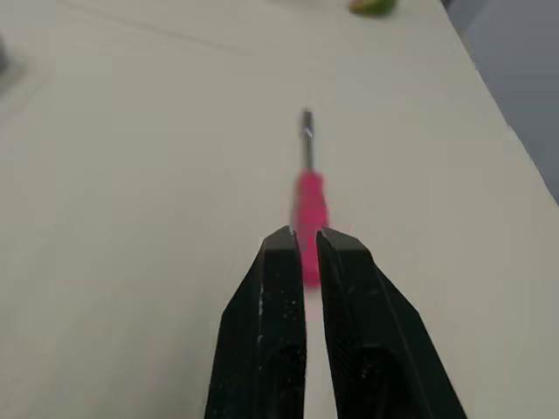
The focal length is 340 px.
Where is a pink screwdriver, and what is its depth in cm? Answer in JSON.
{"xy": [311, 209], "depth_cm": 21.9}
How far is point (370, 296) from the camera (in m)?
0.066
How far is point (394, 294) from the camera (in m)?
0.068
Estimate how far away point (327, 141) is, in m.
0.283
